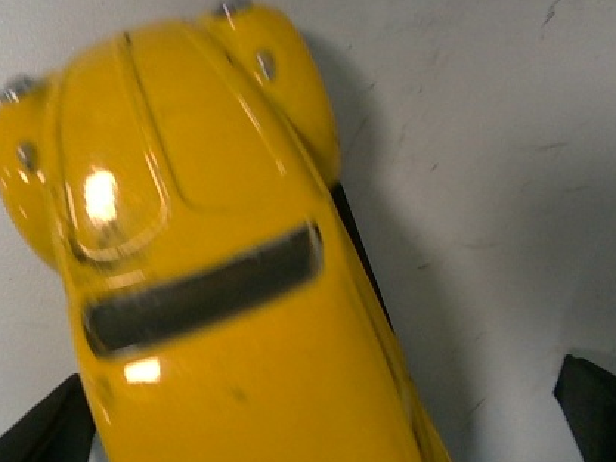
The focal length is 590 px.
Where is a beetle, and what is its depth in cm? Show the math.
Pixel: (220, 334)
Opposite edges: (84, 385), (372, 286)
Size in pixels = √((372 - 84)² + (385 - 286)²) = 305 px
Real size ≈ 4.1 cm
Distance from the camera = focal length × real size / size in pixels = 590 × 4.1 / 305 = 7.9 cm
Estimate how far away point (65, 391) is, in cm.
8.7
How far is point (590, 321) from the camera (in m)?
0.107
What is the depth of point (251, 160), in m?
0.076
